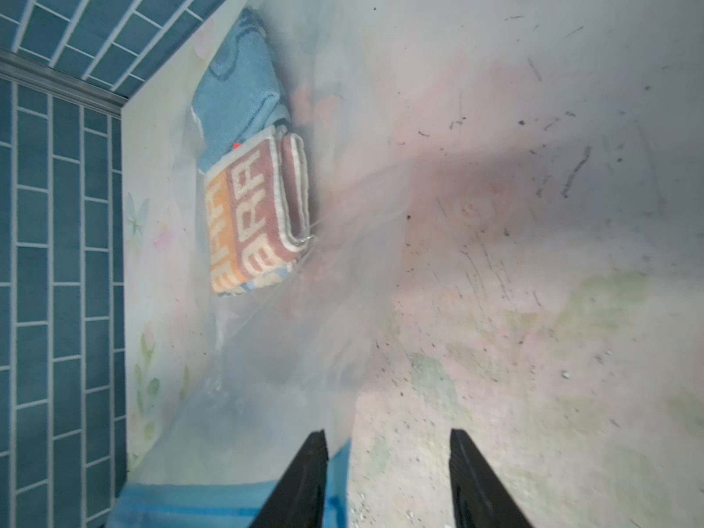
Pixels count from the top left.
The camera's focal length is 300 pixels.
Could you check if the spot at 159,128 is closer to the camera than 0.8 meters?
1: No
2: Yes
2
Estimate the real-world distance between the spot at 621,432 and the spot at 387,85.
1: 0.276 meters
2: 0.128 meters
1
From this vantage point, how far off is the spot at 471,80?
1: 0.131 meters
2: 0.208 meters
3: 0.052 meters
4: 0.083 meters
2
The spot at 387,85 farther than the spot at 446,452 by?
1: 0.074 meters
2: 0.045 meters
2
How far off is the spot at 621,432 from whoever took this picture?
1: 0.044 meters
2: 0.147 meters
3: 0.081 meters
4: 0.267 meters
2
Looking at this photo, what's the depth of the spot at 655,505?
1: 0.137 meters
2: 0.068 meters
1
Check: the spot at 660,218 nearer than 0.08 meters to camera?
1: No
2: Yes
1
